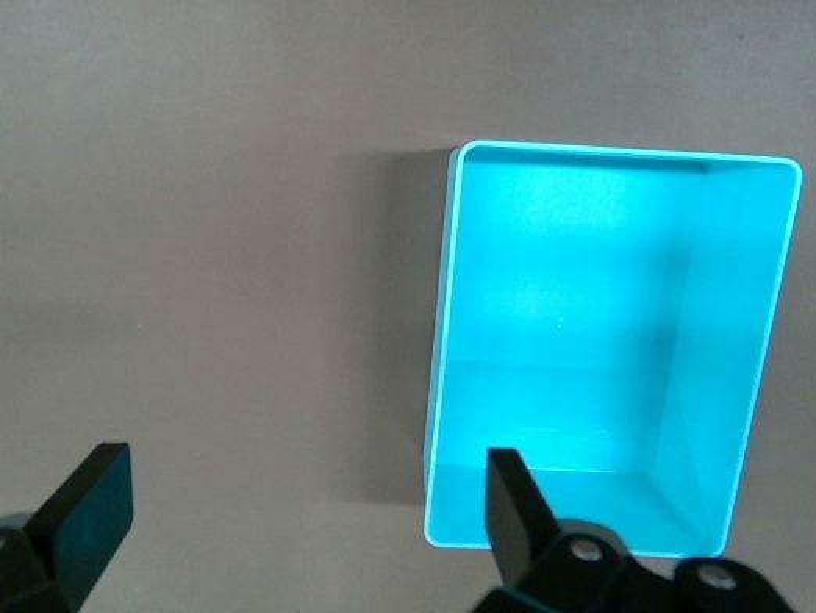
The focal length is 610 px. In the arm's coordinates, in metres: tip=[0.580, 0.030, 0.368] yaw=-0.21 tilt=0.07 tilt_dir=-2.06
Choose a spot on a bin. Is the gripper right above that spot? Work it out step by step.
Bin: pixel (601, 330)
Spot straight below the gripper: (344, 238)
Error right in the picture ≈ 0.220 m
Error up in the picture ≈ -0.083 m
Picture right, in the arm's axes = (cos(yaw), sin(yaw)) = (cos(-0.21), sin(-0.21)) = (0.978, -0.208)
Picture up, in the arm's axes = (-sin(yaw), cos(yaw)) = (0.208, 0.978)
Move = error right × picture right + error up × picture up = 0.220 × (0.978, -0.208) + (-0.083) × (0.208, 0.978) = (0.198, -0.127) m
Target = tip + move = (0.580, 0.030) + (0.198, -0.127) = (0.778, -0.097) m
Length of the move = √(0.198² + (-0.127)²) = 0.235 m
Lined up (within 0.02 m)? 0.235 ≥ 0.02, so no
